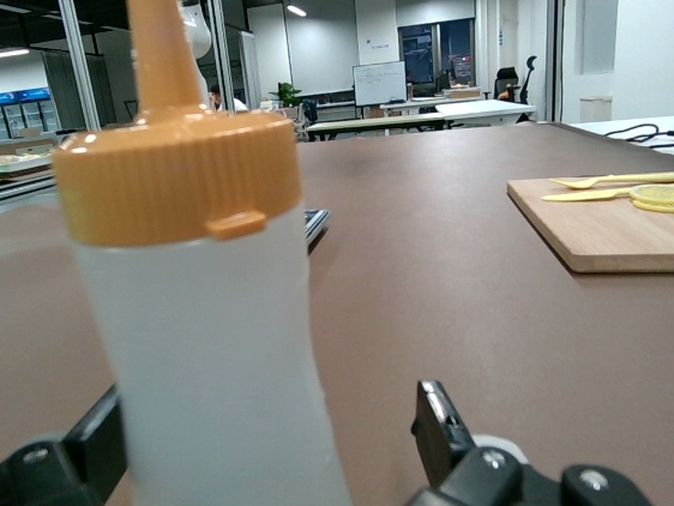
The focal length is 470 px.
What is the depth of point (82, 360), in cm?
32.4
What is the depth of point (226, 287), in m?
0.085
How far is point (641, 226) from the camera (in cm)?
43.1
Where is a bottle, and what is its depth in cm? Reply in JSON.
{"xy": [211, 325], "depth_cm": 8.6}
